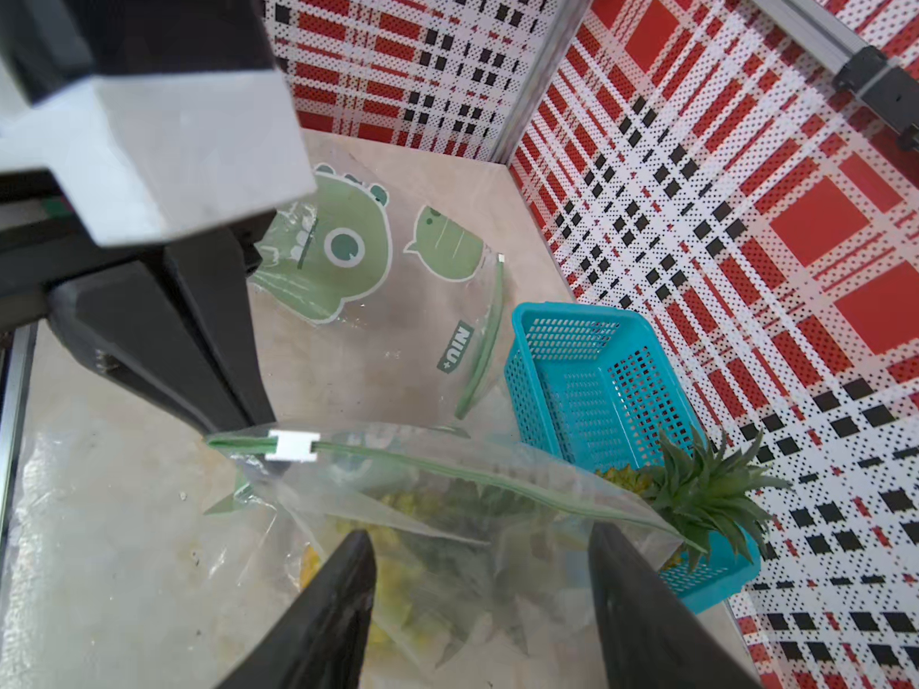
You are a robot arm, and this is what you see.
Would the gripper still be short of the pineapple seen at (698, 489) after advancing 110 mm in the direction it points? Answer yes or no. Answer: yes
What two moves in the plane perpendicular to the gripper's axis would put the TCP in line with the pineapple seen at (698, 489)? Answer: 191 mm right and 173 mm down
